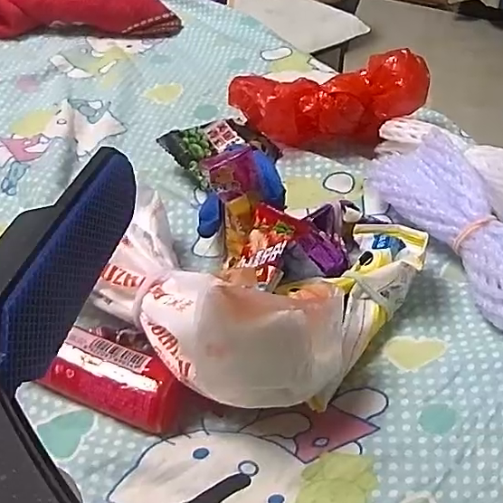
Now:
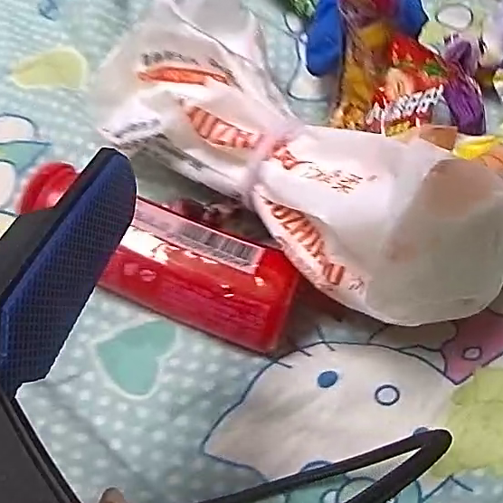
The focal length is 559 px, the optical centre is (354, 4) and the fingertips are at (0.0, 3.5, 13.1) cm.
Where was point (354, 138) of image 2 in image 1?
[197, 278]
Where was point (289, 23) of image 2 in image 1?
[197, 197]
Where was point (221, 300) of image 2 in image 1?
[119, 392]
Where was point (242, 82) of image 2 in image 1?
[133, 242]
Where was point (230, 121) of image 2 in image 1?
[123, 268]
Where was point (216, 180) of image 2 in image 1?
[120, 311]
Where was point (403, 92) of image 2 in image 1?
[261, 247]
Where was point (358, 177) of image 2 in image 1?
[191, 302]
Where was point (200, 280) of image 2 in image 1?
[105, 378]
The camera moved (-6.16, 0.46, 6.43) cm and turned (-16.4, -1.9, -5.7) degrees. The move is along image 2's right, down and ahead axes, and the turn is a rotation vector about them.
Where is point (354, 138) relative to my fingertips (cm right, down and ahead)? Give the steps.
Same point in image 1: (197, 278)
Lens distortion: too large to triangulate
Depth by eye ≈ 14.7 cm
Right of the camera = (x − centre x) × depth ÷ focal length = (354 − 354) × 14.7 ÷ 559 = 0.0 cm
Down from the camera = (y − centre y) × depth ÷ focal length = (138 − 4) × 14.7 ÷ 559 = 3.5 cm
From the fingertips = (right, down, depth) − fingertips = (0.0, 3.5, 14.7) − (0.0, 3.5, 13.1) = (0.0, 0.0, 1.6) cm
Is that point where the fingertips would close? no
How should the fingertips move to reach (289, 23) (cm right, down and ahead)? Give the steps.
Same point in image 1: (197, 197)
Lens distortion: too large to triangulate
Depth by eye ≈ 28.8 cm
Right of the camera = (x − centre x) × depth ÷ focal length = (289 − 354) × 28.8 ÷ 559 = -3.3 cm
Down from the camera = (y − centre y) × depth ÷ focal length = (23 − 4) × 28.8 ÷ 559 = 1.0 cm
From the fingertips = (right, down, depth) − fingertips = (-3.3, 1.0, 28.8) − (0.0, 3.5, 13.1) = (-3.3, -2.5, 15.7) cm
Is that point where the fingertips would close? no
